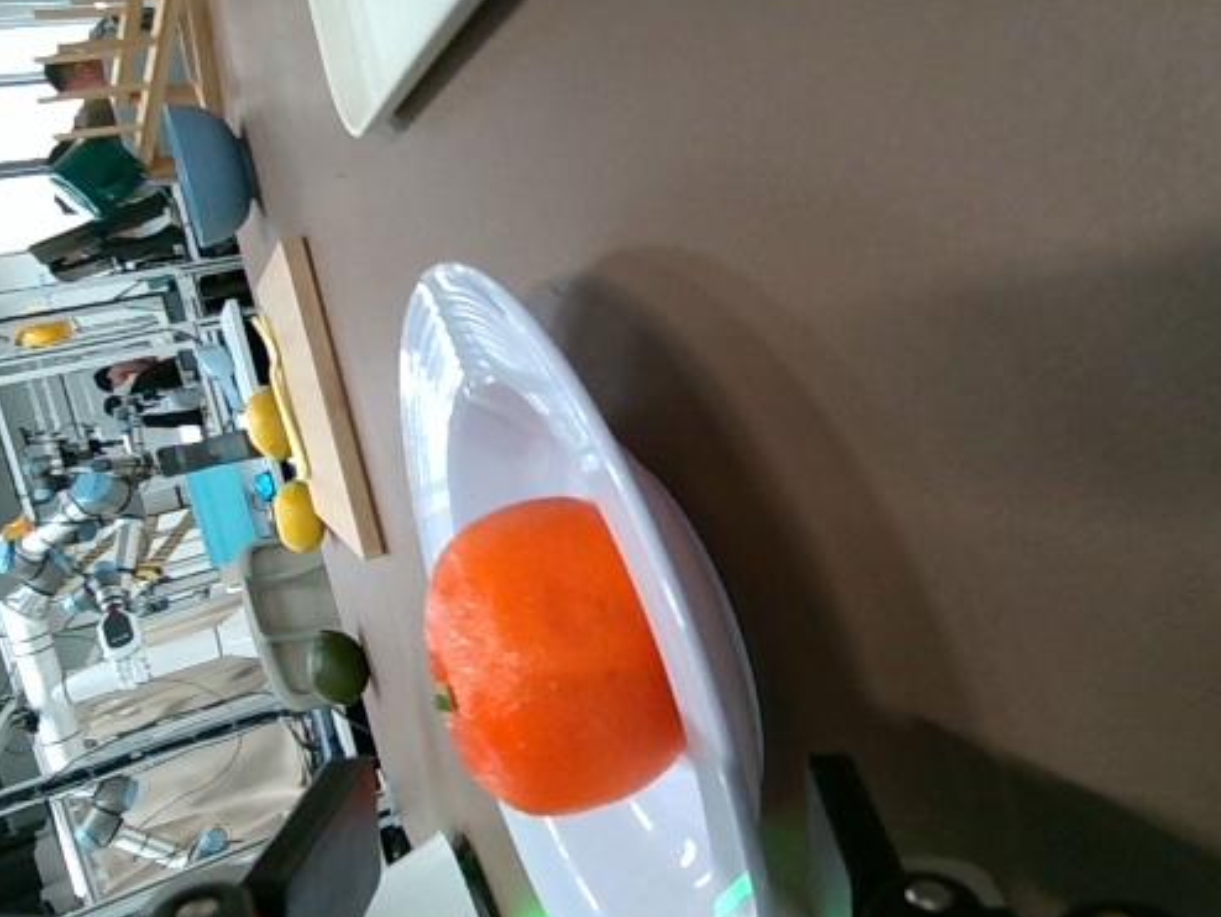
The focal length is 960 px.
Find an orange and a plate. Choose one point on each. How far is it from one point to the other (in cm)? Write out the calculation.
Orange: pixel (557, 700), depth ≈ 19.6 cm
Plate: pixel (651, 881), depth ≈ 26.5 cm
Difference in the image plane ≈ 7.2 cm
Depth difference = 26.5 - 19.6 = 6.9 cm
Straight-line distance = √(difference in the image plane² + depth difference²) = √(7.2² + 6.9²) = 10.0 cm
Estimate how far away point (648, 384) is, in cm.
22.7
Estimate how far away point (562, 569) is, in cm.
20.2
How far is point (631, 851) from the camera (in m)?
0.278
